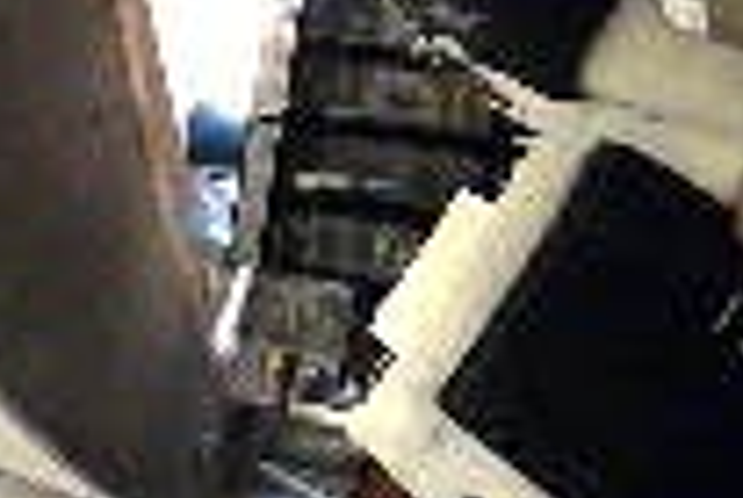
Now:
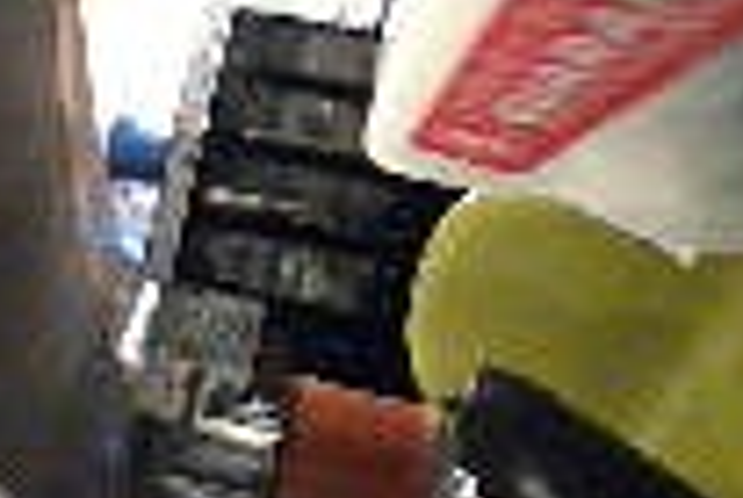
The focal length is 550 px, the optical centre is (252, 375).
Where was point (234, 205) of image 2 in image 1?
[322, 188]
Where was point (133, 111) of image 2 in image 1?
[210, 97]
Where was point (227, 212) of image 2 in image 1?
[315, 196]
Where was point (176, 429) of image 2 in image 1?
[271, 415]
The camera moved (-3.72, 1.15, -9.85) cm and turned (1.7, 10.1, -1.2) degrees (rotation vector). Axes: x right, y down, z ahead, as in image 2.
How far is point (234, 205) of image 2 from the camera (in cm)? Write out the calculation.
Same point in image 1: (322, 188)
Lens distortion: small
With the camera's turn undone = (322, 188) rotated by (-1.7, -10.1, 1.2) degrees = (228, 208)
Shift in x = 228 - 234 = -6 px, too small to triangulate
Estimated depth ≈ 351.3 cm
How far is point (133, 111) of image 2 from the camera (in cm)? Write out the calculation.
Same point in image 1: (210, 97)
Lens distortion: too large to triangulate
Estimated depth ≈ 358.5 cm
